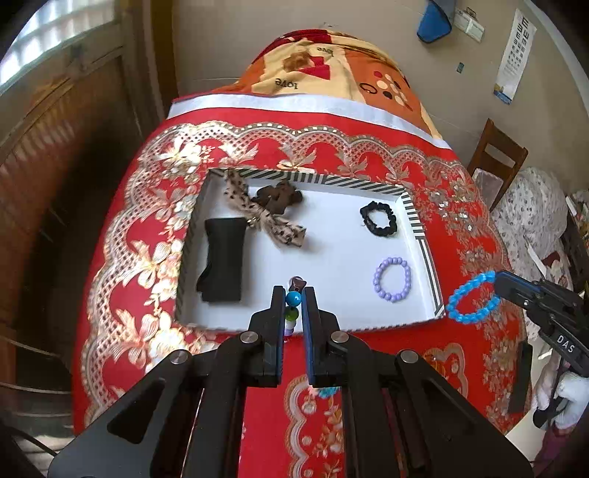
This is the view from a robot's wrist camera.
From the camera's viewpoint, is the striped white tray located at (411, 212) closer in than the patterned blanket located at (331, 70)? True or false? True
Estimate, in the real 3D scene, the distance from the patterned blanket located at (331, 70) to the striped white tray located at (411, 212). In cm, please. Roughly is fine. 40
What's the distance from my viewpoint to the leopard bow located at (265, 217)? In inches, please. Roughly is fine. 12
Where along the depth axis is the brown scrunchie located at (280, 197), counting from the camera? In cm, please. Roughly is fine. 31
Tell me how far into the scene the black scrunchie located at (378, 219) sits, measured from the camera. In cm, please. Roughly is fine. 35
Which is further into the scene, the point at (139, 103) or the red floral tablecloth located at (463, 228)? point at (139, 103)
